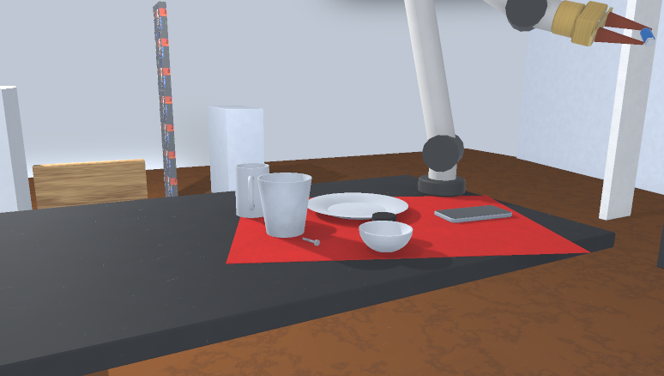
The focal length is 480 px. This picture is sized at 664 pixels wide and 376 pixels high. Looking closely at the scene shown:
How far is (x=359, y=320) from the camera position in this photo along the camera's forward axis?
183.5 cm

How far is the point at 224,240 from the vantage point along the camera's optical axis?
0.786 meters

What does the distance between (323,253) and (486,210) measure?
0.395 metres

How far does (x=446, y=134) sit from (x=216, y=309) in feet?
2.371

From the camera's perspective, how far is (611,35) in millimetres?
951

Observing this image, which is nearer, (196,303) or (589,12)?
(196,303)

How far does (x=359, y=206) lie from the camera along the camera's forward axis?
0.995 meters

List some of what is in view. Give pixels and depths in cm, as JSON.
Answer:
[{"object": "bowl", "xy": [386, 229], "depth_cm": 78.1}, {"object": "plate", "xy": [356, 205], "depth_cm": 100.2}, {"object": "phone", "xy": [473, 214], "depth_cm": 92.6}, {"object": "cup", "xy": [285, 203], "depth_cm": 78.0}]

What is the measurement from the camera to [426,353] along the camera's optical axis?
63.46 inches

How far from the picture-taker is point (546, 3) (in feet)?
3.300

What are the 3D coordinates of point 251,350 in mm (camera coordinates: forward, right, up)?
(1626, -270, -547)

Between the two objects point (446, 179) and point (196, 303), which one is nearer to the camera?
point (196, 303)

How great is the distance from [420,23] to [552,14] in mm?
274

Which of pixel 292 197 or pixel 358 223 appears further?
pixel 358 223

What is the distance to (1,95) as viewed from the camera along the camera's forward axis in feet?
4.462

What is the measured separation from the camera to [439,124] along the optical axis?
1.094 metres

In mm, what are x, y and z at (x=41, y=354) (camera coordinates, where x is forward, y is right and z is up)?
(456, -271, -155)

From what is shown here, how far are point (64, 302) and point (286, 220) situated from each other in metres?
0.337
